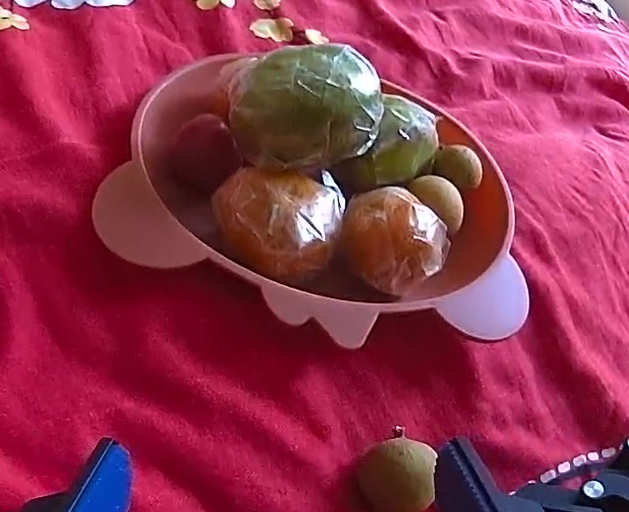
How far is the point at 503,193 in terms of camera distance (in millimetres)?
223

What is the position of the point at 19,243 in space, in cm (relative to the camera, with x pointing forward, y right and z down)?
(15.9, -9.6, -0.6)

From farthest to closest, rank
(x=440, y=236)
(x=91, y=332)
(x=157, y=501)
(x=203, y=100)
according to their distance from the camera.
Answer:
(x=203, y=100)
(x=440, y=236)
(x=91, y=332)
(x=157, y=501)

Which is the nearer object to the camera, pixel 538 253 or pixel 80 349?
pixel 80 349

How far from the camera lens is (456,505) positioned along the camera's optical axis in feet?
0.317

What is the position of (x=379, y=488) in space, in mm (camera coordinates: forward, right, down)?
(149, 20, 68)

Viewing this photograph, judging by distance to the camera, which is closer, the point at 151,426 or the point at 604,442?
the point at 151,426

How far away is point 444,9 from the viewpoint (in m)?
0.343

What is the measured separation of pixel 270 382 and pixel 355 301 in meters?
0.040

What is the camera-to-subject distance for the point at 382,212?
0.591ft

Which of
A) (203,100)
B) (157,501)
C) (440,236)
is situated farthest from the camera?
(203,100)

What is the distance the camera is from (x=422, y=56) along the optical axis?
293mm

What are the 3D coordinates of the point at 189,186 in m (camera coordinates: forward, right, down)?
(0.187, -0.044, -0.025)

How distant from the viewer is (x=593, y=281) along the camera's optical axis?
0.227m

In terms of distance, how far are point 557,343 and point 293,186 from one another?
0.124 m

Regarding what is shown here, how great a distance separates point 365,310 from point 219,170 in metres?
0.072

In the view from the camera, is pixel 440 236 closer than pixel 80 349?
No

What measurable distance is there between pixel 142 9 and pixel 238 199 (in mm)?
150

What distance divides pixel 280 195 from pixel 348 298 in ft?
0.134

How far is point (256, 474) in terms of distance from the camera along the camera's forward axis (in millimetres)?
144

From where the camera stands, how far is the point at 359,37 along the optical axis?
29.5 cm

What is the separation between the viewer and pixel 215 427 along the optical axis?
0.149 meters

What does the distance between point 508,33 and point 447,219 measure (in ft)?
0.746
